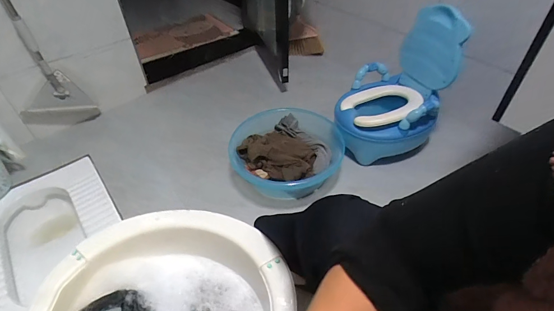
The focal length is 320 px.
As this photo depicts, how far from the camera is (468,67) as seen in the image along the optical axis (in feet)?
3.29

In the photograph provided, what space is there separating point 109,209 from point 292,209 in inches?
24.01

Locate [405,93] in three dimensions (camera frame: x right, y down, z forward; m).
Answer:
(0.448, -0.215, 1.124)

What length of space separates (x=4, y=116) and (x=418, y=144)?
1.54m

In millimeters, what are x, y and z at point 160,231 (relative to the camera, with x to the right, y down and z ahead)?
(-270, 175, 747)

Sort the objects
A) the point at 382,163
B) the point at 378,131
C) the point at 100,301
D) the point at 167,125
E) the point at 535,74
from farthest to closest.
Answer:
1. the point at 167,125
2. the point at 382,163
3. the point at 378,131
4. the point at 100,301
5. the point at 535,74

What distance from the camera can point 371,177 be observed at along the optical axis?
111.3 cm

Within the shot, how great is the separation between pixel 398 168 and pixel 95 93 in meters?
1.26

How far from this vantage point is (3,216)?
42.47 inches

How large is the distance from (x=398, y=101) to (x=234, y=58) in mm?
888

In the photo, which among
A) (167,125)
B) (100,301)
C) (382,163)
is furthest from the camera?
(167,125)

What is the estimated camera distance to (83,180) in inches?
46.89

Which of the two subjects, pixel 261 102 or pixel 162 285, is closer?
pixel 162 285

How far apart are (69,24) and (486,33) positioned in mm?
1478

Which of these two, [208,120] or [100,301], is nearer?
[100,301]

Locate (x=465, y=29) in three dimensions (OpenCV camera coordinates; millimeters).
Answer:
(536, -358, 916)

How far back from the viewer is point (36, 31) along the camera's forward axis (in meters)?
1.27

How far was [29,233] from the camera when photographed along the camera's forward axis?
3.711 feet

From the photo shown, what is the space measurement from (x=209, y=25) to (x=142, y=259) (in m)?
1.68

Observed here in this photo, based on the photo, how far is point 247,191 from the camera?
106.1 centimetres

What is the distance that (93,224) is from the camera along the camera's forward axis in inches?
41.58

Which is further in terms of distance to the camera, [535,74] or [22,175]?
[22,175]

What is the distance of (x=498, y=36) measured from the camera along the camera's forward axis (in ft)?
3.15
